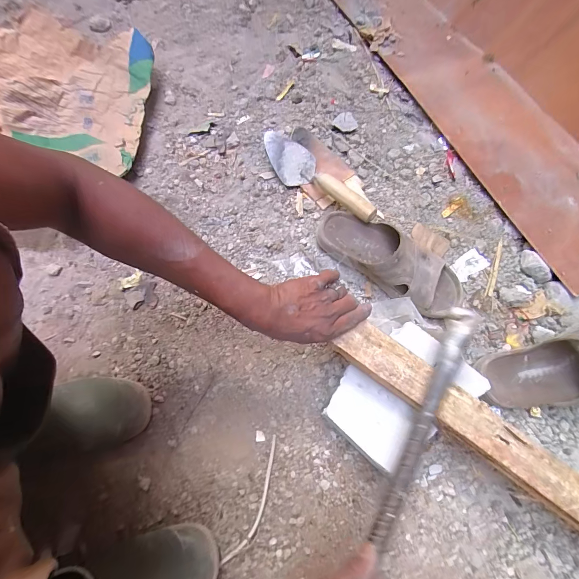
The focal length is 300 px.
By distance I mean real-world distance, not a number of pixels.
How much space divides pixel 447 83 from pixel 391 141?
185mm

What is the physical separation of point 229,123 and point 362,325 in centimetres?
55.0

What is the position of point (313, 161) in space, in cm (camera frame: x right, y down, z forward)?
(5.0, -26.4, 62.6)

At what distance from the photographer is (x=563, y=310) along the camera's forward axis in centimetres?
51.4

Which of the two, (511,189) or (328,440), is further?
(511,189)

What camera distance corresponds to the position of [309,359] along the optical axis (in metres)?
0.525

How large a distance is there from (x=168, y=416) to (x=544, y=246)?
708 mm

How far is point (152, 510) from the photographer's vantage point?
44.7 centimetres

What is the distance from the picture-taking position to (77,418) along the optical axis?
0.449m

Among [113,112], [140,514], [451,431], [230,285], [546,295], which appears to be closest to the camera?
[230,285]

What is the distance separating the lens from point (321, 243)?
0.562 meters

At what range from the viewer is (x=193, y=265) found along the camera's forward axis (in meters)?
0.332

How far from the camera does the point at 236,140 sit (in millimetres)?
672

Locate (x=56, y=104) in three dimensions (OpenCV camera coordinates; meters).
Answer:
(-0.496, -0.395, 0.649)

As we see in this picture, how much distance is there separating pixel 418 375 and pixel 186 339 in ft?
1.239

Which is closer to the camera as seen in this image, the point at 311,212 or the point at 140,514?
the point at 140,514

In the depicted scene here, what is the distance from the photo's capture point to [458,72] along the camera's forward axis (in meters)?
0.673

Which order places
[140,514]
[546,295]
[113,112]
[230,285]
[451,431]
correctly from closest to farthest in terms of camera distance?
1. [230,285]
2. [451,431]
3. [140,514]
4. [546,295]
5. [113,112]

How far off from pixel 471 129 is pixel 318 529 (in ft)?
2.579

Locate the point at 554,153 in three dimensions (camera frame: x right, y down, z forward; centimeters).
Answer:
(52.8, -27.0, 60.5)

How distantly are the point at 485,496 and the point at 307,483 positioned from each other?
26.6 centimetres

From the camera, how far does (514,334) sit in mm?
521

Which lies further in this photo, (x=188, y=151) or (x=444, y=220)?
(x=188, y=151)
